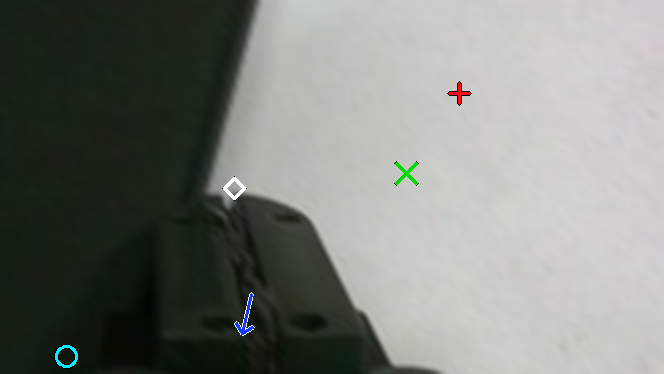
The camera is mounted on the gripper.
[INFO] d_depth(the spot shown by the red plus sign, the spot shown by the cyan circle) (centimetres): 4.9
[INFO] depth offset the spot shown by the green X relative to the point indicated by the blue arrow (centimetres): 5.4
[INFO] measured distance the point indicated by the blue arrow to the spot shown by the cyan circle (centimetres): 2.5
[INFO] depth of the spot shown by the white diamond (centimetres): 11.9
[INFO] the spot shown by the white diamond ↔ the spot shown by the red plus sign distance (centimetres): 3.9
